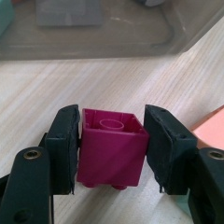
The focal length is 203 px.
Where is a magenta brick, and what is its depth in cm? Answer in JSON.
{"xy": [109, 152], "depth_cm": 8.5}
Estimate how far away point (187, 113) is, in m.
0.139
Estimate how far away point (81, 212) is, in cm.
10.7
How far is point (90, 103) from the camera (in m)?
0.133
